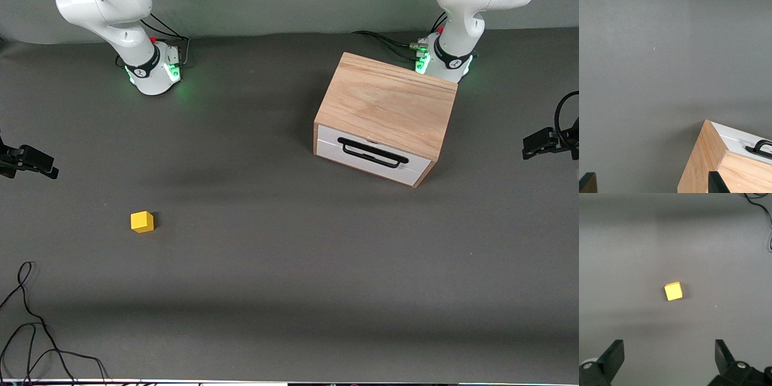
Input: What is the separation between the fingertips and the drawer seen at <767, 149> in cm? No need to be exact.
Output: About 38 centimeters.
